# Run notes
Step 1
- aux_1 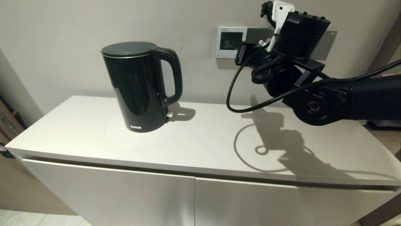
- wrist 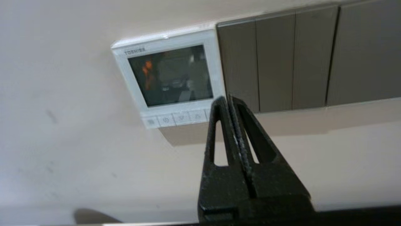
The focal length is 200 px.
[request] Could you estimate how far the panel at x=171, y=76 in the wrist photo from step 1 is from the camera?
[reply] about 17.9 centimetres
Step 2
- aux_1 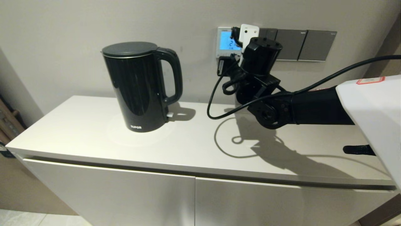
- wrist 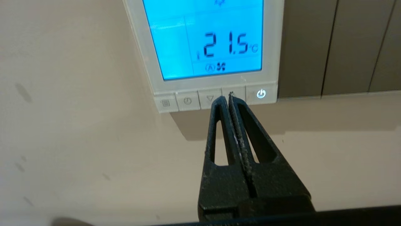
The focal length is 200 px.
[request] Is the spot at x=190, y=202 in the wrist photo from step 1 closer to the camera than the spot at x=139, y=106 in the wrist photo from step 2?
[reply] no
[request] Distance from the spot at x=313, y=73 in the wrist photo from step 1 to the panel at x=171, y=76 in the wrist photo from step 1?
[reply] about 12.2 centimetres
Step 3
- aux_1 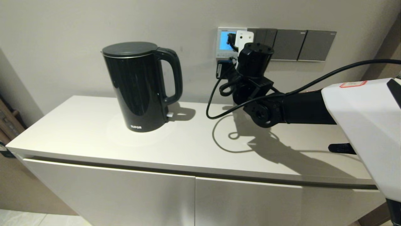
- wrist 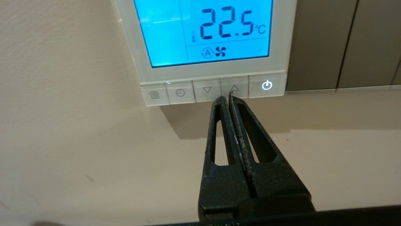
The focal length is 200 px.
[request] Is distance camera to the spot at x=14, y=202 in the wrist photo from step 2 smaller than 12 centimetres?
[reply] no
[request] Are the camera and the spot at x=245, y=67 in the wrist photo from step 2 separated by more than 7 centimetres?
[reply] yes
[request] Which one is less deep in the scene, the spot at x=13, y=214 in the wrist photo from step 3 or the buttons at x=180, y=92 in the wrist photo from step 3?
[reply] the buttons at x=180, y=92 in the wrist photo from step 3
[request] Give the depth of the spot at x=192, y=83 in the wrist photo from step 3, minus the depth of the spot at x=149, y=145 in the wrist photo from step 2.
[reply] -8.1 centimetres
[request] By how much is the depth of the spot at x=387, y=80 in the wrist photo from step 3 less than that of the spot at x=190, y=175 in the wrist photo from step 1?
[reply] 17.1 centimetres
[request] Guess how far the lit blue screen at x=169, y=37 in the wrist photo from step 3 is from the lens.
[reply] about 10.7 centimetres
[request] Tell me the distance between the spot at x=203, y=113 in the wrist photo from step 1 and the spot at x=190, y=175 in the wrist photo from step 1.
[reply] about 12.6 centimetres
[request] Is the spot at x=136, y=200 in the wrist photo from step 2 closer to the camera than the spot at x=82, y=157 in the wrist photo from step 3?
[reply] no
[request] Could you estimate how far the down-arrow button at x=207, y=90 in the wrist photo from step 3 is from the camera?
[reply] about 12.3 centimetres
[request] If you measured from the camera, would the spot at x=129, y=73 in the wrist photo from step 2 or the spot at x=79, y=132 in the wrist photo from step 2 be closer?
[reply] the spot at x=129, y=73 in the wrist photo from step 2
